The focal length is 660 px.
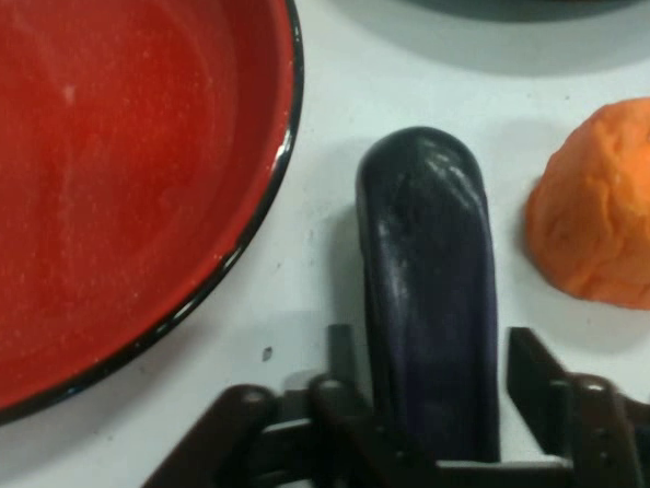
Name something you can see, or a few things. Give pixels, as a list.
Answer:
- eggplant (430, 297)

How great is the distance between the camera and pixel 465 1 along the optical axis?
10.86 inches

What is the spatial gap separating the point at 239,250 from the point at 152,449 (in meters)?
0.07

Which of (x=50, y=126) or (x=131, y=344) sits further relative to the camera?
(x=50, y=126)

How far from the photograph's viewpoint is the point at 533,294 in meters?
0.23

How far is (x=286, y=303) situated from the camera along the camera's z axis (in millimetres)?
229

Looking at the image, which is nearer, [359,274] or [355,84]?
[359,274]

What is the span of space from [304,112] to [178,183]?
5.6 centimetres

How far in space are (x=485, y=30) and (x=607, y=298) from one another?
120 millimetres

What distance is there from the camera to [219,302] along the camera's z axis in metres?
0.23

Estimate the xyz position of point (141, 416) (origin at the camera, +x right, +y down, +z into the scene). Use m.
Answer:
(-0.059, 0.056, 0.214)

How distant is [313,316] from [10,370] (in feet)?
0.32

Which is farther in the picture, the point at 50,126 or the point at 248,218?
the point at 50,126

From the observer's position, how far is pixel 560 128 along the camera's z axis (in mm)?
255

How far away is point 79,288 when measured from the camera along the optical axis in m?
0.23

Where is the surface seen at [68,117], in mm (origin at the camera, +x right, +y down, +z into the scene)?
(-97, -48, 251)

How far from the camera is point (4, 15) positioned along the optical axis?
0.873 feet

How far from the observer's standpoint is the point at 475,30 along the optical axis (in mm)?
271
